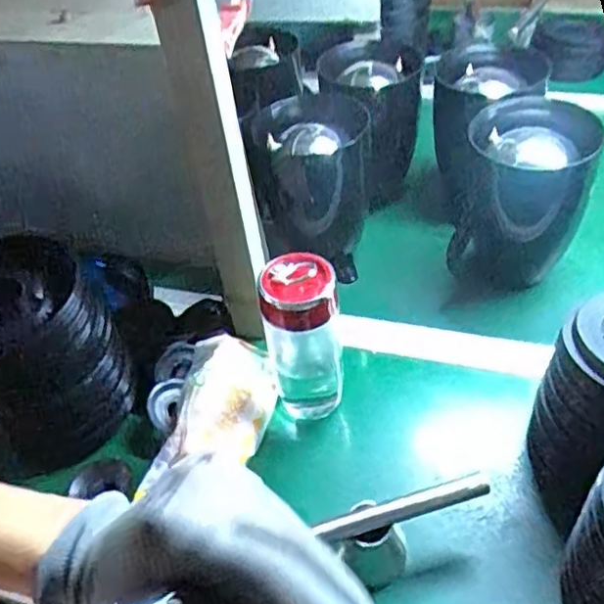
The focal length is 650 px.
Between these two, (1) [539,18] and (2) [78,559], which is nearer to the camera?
(2) [78,559]

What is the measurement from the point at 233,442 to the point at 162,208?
303mm

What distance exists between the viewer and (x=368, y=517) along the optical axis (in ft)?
1.673

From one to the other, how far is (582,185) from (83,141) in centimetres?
53.3

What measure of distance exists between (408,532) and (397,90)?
0.535 meters

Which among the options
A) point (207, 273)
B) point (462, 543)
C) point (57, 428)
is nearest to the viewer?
point (462, 543)

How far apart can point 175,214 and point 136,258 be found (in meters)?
0.072

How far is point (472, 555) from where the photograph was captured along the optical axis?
548 mm

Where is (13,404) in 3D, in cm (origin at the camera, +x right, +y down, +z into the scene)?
(-28.0, 10.0, 63.0)

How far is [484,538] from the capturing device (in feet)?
1.823

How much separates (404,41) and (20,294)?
91.5cm

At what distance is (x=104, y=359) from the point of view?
62.2 centimetres

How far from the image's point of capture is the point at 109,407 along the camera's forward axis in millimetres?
634

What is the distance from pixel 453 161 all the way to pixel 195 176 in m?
0.303

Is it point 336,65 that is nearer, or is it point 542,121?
point 542,121

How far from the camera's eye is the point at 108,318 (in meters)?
0.643

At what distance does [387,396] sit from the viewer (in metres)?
0.681

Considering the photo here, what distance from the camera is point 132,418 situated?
667 mm

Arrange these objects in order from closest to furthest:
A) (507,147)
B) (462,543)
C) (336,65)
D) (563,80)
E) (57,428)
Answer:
(462,543) → (57,428) → (507,147) → (336,65) → (563,80)

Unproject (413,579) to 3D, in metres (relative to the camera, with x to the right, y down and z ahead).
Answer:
(0.093, 0.230, 0.539)

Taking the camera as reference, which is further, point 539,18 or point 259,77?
point 539,18

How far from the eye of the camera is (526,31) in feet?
3.923

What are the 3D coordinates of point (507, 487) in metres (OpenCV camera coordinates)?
(0.184, 0.166, 0.581)
